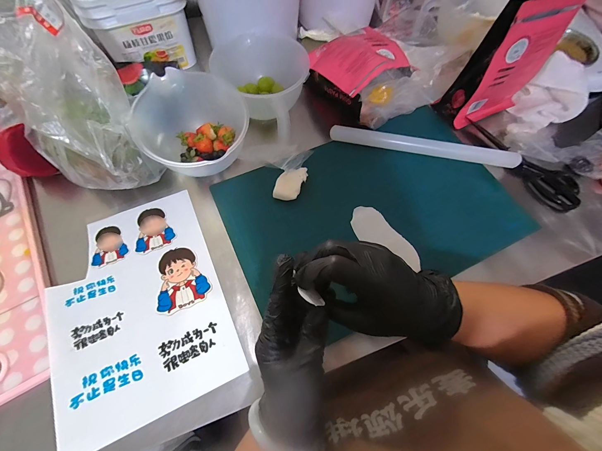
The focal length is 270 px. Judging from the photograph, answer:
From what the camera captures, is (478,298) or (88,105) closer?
(478,298)

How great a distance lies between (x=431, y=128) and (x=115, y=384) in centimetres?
60.8

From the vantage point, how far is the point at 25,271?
1.180 ft

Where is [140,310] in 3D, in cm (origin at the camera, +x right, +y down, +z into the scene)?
(-21.4, 11.4, 35.3)

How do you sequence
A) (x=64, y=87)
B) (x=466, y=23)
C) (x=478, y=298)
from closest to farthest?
(x=478, y=298) → (x=64, y=87) → (x=466, y=23)

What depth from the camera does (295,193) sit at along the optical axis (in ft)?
1.356

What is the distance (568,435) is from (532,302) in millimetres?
120

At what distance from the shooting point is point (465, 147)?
0.449m

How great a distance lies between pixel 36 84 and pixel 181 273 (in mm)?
266

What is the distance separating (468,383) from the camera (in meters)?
0.268

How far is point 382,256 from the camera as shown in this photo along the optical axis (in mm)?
237

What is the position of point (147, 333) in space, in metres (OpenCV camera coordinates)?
(-0.198, 0.139, 0.343)

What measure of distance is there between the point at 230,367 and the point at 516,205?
1.599 ft

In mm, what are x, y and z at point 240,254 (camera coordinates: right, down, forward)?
(-88, 42, 386)

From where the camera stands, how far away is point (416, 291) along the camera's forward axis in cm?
24.4

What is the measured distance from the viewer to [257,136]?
0.509 meters

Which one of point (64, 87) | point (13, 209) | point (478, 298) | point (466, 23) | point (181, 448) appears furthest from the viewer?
point (181, 448)

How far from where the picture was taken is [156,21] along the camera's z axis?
462 mm

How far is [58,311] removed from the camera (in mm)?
339

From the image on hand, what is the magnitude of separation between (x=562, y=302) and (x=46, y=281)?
0.633 metres

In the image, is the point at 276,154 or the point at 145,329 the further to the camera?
the point at 276,154

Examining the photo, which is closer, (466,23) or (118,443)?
(118,443)

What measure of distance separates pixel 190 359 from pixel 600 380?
0.417 metres
